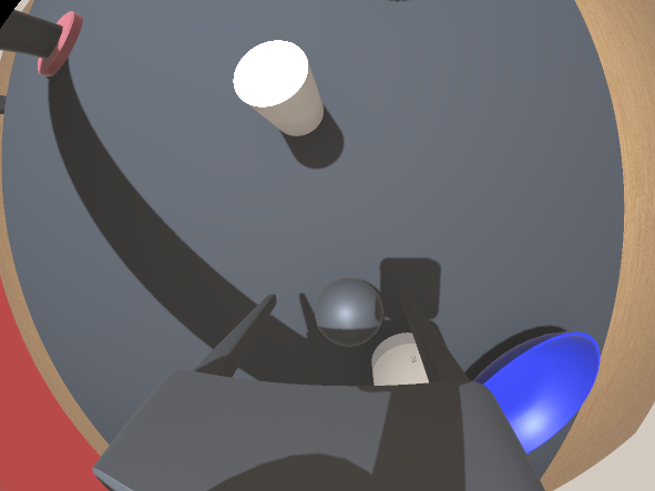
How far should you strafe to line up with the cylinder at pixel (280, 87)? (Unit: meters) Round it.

0.02 meters left.

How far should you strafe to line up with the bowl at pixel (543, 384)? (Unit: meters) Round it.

0.21 meters right.

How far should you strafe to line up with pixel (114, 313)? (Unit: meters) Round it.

0.24 meters left.

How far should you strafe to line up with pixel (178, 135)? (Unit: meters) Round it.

0.12 meters left.

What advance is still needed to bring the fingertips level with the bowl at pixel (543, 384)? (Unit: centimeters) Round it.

4 centimeters.

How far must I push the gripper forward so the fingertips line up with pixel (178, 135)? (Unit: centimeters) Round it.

4 centimeters.

